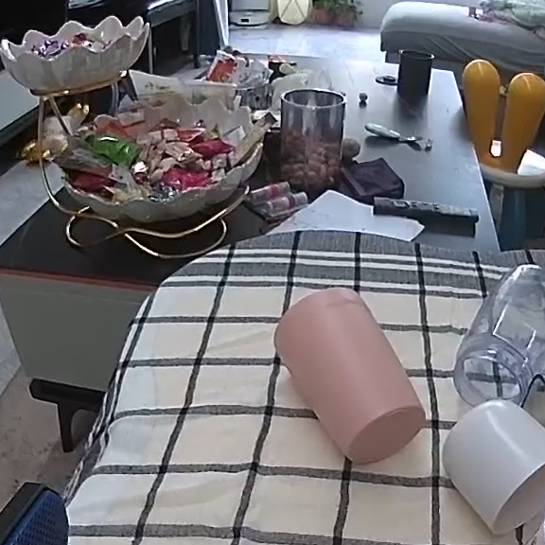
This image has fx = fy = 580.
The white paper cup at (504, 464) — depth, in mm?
316 mm

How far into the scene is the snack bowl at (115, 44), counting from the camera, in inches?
23.3 in

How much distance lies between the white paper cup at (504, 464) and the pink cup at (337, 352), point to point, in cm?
13.0 cm

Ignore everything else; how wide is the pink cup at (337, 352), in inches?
2.6 in

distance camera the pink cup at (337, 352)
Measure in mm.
379 mm

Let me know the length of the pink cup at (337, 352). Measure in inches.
4.8 in

